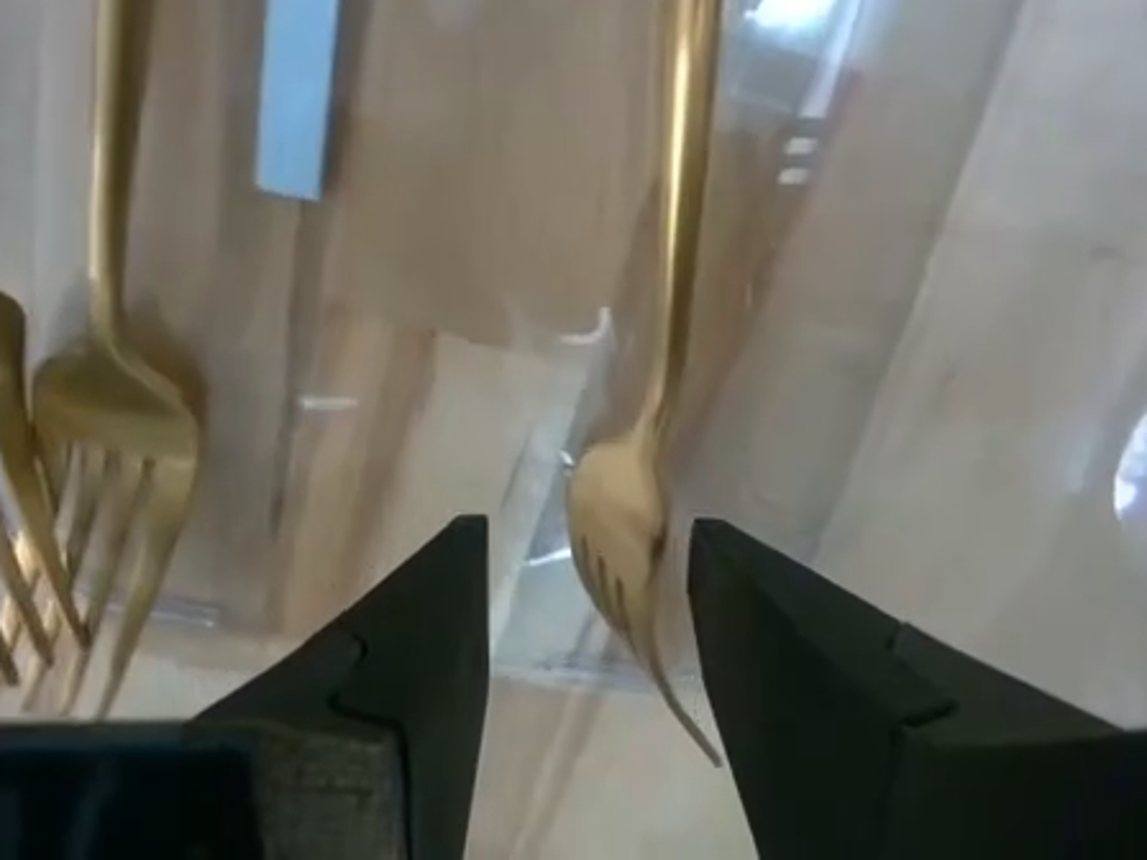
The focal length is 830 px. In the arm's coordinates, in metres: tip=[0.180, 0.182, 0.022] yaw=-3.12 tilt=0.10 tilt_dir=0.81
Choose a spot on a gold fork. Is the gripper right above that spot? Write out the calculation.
Gold fork: at (618, 495)
Where the gripper would land: (591, 450)
Offset right in the picture ≈ 0.005 m
Offset up in the picture ≈ -0.006 m
Picture right, in the arm's axes = (cos(yaw), sin(yaw)) = (cos(-3.12), sin(-3.12)) = (-1.000, -0.022)
Picture up, in the arm's axes = (-sin(yaw), cos(yaw)) = (0.022, -1.000)
Move = offset right × picture right + offset up × picture up = 0.005 × (-1.000, -0.022) + (-0.006) × (0.022, -1.000) = (-0.005, 0.006) m
Target = tip + move = (0.180, 0.182) + (-0.005, 0.006) = (0.175, 0.188) m
Length of the move = √((-0.005)² + 0.006²) = 0.008 m
Lined up (within 0.02 m)? 0.008 < 0.02, so yes
